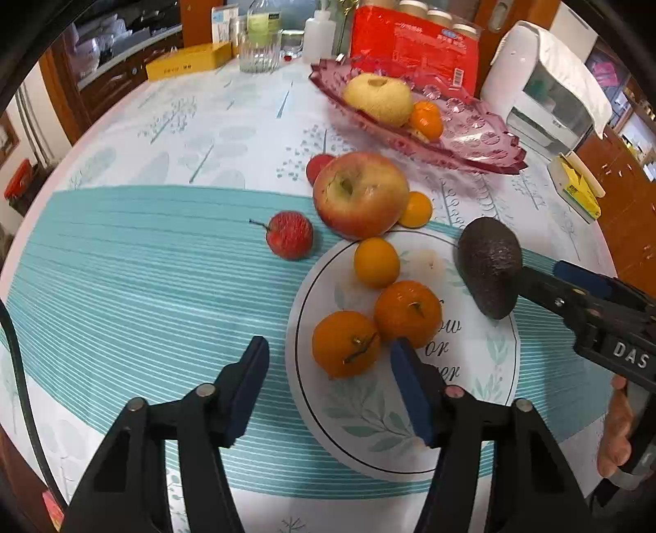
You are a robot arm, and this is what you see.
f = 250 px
Is the small yellow fruit small enough across to fit a 0.6 in opening? Answer yes or no.
Answer:
no
I need the actual distance from the red lychee located at (289, 240) to the red-yellow apple located at (361, 193), not the on-screen one. Answer in inches.
Answer:
roughly 2.1 in
The small yellow fruit located at (376, 263) and the white plate located at (484, 369): distance (inches)?
Answer:
roughly 5.0 in
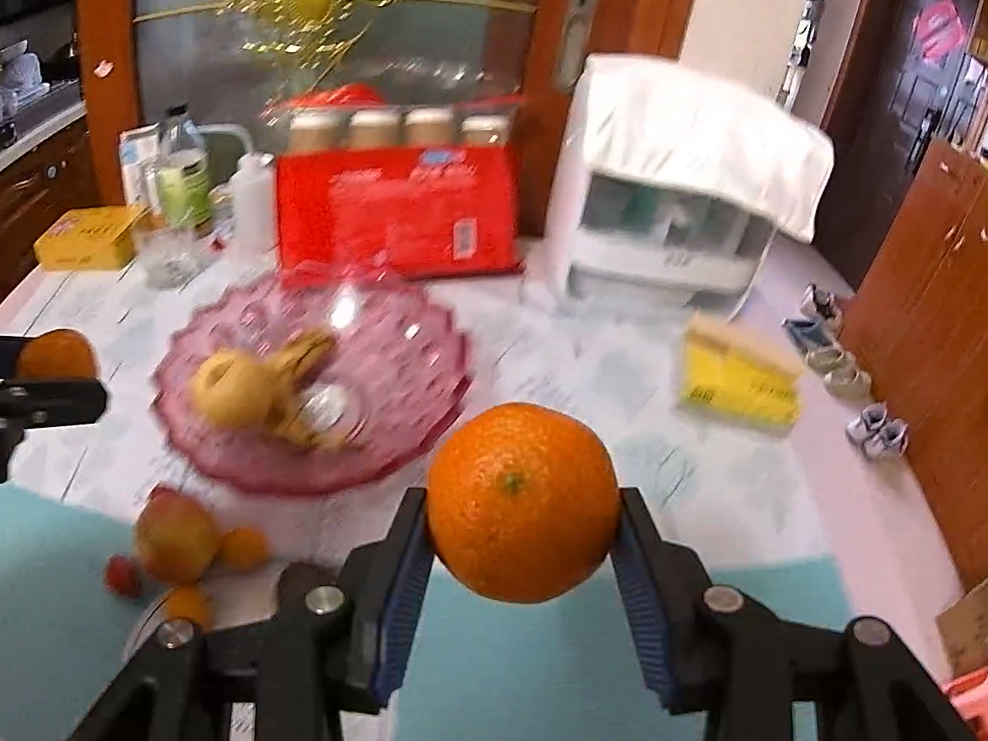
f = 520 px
Is the smoother orange small enough across to fit a 3 in opening? Answer yes or no.
Answer:
yes
